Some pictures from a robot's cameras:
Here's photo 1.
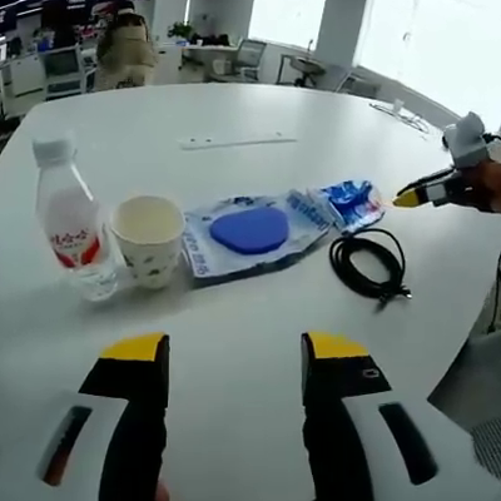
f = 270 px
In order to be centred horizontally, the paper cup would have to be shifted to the right.
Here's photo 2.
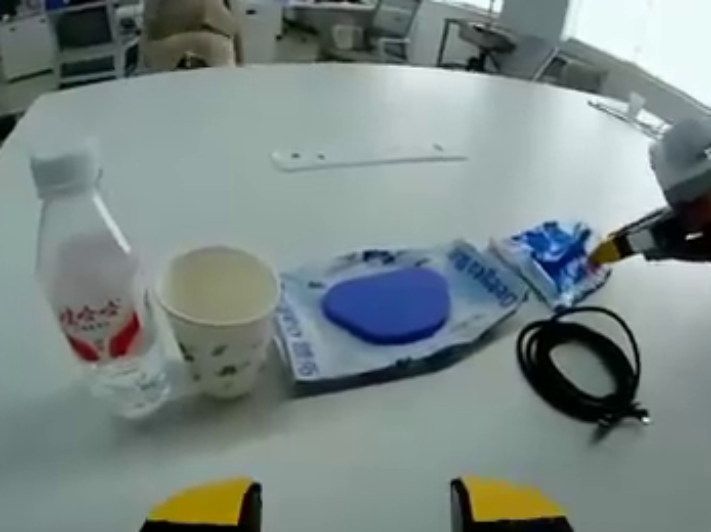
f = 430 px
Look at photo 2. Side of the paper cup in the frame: left.
